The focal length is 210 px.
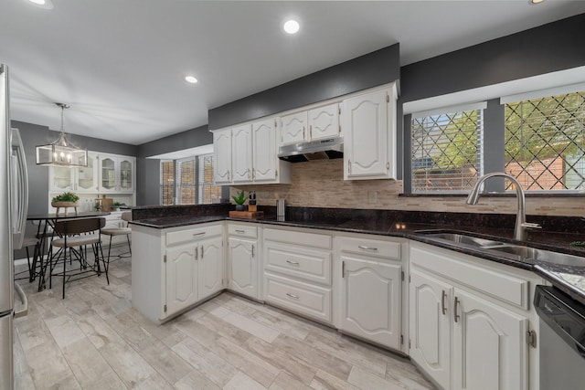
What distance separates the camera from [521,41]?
1578 millimetres

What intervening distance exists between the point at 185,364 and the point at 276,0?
2563 millimetres

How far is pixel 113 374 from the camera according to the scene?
1.37 m

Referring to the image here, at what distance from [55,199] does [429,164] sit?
222 inches

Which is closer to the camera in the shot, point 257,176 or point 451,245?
point 451,245

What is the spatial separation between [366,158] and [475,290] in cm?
121

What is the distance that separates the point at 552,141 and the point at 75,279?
538 cm

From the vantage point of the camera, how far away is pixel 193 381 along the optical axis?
1.32 meters

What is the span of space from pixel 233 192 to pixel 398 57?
2605mm

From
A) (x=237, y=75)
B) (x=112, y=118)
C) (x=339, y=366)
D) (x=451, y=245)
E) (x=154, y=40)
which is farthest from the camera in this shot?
(x=112, y=118)

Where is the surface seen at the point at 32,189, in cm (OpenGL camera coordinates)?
(-448, 9, -354)

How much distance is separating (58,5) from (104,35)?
270 mm

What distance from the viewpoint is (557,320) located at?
0.69 meters

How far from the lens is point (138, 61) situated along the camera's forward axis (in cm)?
195

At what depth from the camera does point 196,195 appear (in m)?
4.76

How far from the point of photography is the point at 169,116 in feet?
10.9

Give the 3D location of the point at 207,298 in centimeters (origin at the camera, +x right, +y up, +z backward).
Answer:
(-93, -114, -227)

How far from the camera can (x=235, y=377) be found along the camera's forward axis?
135 cm

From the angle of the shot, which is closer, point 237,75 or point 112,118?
point 237,75

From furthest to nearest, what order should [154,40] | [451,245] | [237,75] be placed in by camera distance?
[237,75] → [154,40] → [451,245]

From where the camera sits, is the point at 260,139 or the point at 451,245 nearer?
the point at 451,245

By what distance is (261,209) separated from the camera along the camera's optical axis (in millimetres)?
2951

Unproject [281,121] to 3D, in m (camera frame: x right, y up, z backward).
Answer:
(-0.13, 0.86, -2.39)
